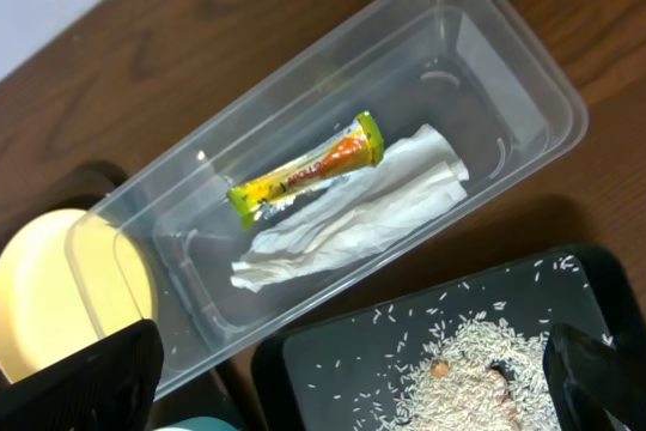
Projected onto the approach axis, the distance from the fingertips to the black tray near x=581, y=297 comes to 162 mm.
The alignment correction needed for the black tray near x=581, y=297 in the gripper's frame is 171 mm right and 103 mm down.
